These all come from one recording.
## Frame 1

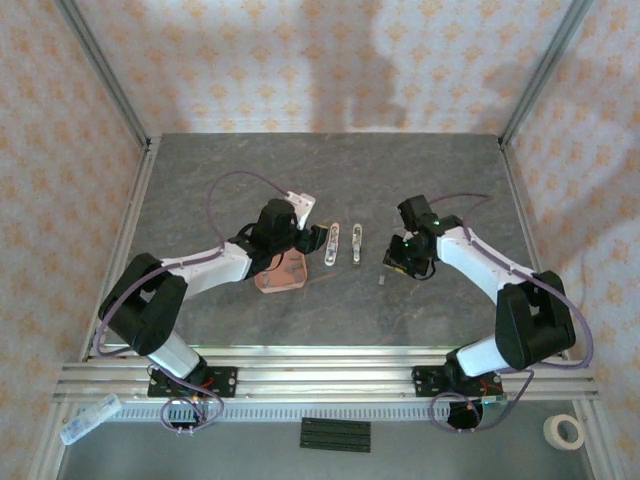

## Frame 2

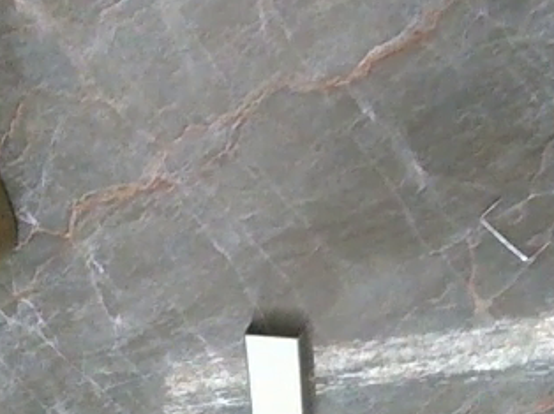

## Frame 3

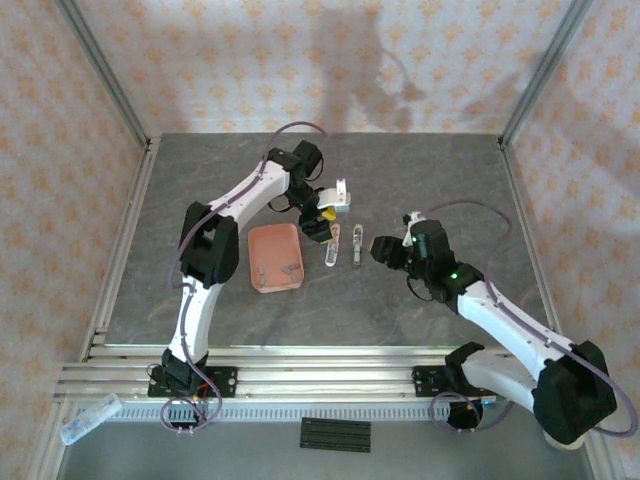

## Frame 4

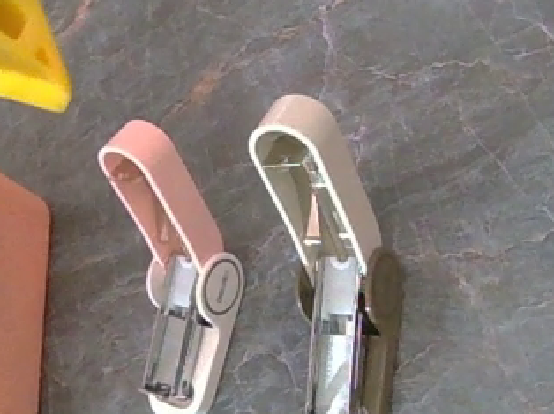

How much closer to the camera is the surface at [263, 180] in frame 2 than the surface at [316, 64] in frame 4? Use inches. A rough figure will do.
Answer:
5 in
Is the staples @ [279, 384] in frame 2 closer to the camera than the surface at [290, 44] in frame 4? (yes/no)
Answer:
yes
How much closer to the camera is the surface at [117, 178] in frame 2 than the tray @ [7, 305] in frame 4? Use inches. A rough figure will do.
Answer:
6 in
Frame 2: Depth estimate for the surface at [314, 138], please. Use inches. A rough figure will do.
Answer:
5 in
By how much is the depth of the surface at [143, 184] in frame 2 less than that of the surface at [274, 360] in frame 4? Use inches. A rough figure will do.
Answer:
4 in
